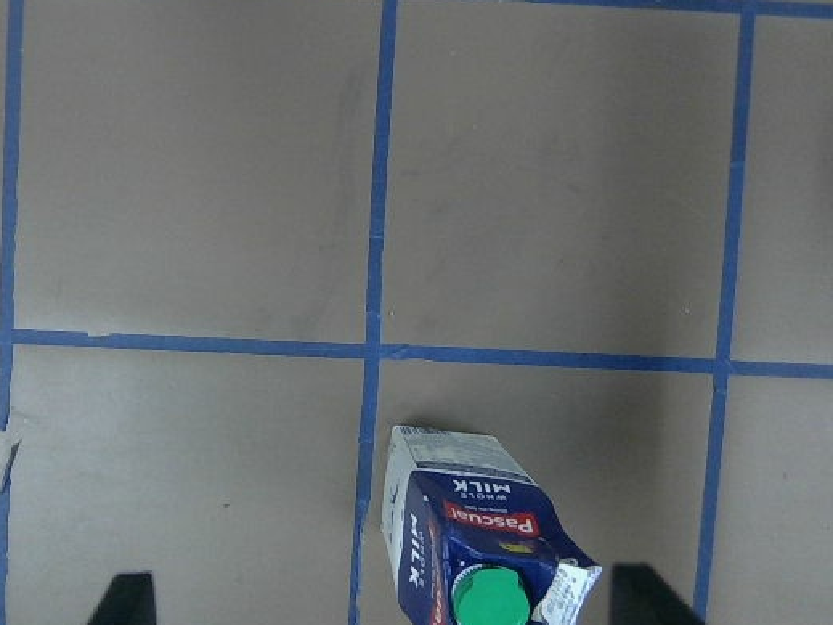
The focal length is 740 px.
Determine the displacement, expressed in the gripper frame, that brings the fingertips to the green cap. From the current fingertip position, the green cap is reached by moving 5.8 centimeters right, 7.5 centimeters down and 14.9 centimeters forward.
